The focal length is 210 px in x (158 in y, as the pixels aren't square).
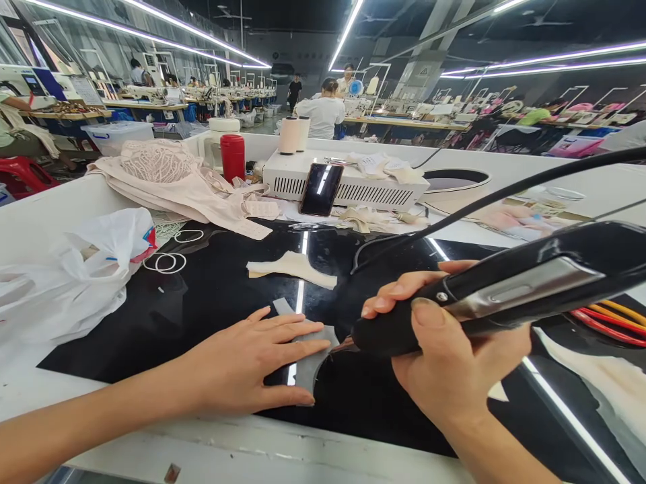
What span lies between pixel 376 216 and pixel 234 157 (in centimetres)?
41.5

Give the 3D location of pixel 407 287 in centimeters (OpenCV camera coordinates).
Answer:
(5.4, 4.2, 16.3)

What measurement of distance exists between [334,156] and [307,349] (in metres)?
0.621

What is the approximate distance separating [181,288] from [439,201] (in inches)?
28.38

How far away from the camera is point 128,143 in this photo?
0.292 meters

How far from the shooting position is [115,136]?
4.423ft

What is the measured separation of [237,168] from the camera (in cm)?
54.9

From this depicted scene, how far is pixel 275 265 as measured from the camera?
0.340m

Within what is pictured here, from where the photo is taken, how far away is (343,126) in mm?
2857

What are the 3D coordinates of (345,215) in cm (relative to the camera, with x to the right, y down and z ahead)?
(4.7, -8.6, 53.8)

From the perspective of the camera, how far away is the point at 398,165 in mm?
560

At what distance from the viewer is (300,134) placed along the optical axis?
587mm

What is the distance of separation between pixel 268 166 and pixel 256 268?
36.3 centimetres

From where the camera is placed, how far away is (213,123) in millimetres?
557

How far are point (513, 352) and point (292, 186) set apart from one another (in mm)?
518

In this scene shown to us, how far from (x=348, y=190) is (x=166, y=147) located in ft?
1.358

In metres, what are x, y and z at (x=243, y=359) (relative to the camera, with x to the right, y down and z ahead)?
(-0.072, 0.143, 0.178)

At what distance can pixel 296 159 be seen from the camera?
0.587 m
